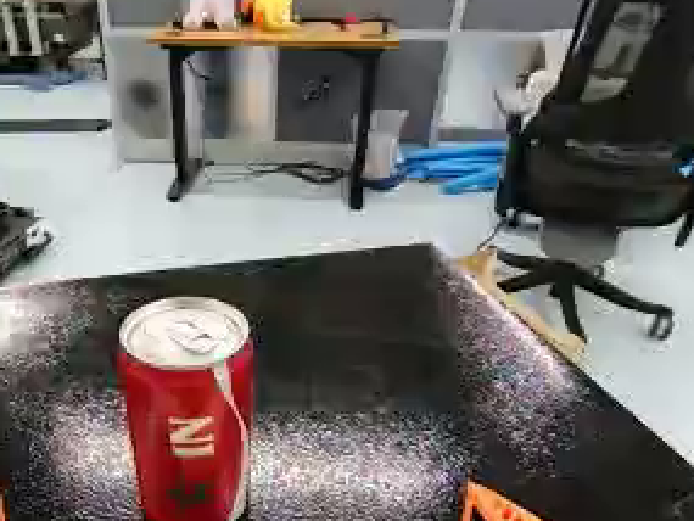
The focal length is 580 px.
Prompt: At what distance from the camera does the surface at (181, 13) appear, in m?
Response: 2.920

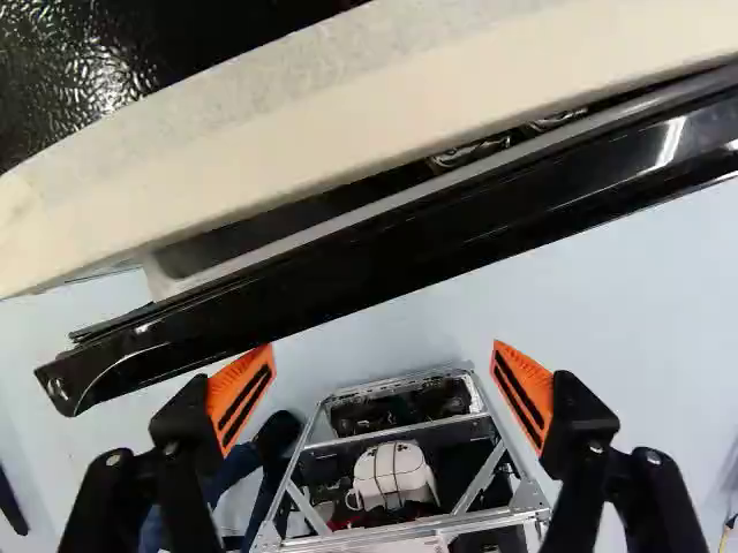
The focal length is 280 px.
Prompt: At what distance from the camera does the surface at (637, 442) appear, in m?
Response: 1.018

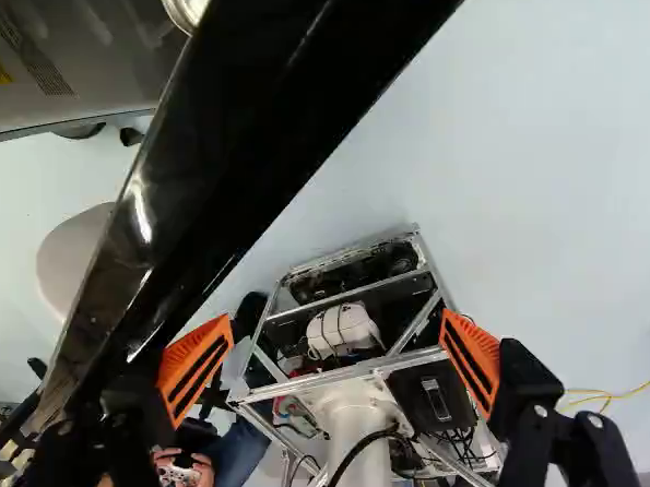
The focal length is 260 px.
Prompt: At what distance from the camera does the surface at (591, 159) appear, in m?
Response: 0.763

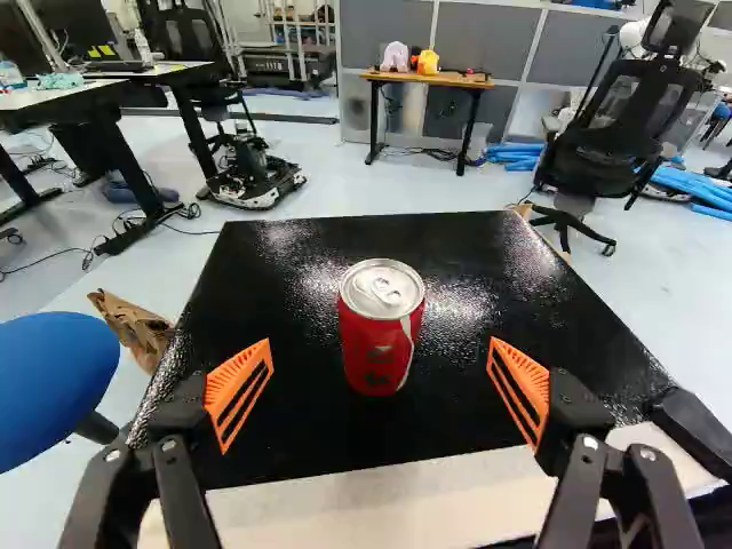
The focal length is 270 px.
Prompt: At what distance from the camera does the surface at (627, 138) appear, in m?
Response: 1.273

